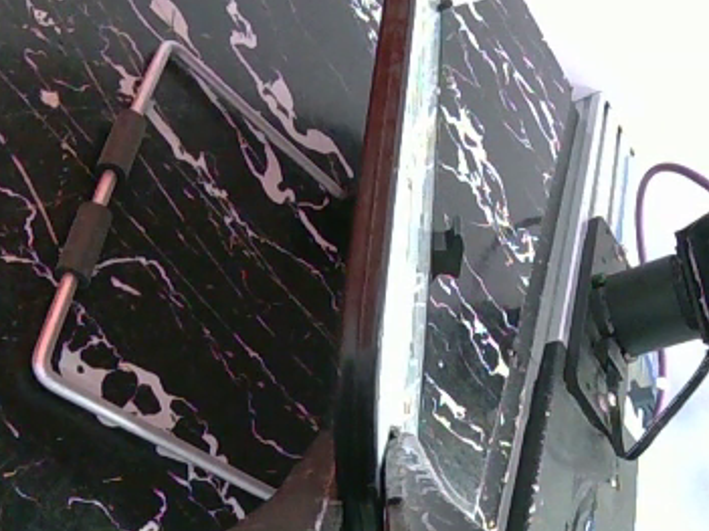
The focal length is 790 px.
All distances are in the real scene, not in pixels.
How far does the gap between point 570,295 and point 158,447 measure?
369mm

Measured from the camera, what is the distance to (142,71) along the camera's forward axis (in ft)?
0.97

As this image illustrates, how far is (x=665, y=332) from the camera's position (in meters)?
0.54

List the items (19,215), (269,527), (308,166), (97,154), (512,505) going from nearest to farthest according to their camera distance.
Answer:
(269,527)
(19,215)
(97,154)
(308,166)
(512,505)

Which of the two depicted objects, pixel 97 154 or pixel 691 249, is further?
pixel 691 249

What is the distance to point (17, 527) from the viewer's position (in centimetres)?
19.9

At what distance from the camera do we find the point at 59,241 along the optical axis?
9.50 inches

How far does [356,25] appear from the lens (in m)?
0.44

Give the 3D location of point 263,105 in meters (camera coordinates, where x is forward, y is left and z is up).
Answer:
(0.349, 0.039, 0.068)

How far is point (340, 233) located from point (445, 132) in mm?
155

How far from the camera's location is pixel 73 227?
242 millimetres

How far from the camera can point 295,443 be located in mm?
290

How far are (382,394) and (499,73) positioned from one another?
0.52 m

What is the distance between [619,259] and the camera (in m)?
0.64

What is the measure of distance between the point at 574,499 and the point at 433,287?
16.2 centimetres

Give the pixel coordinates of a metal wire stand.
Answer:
(85, 237)

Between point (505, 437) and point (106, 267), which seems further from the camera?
point (505, 437)

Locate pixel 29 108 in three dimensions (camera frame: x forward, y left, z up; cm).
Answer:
(25.1, 10.1, 4.8)
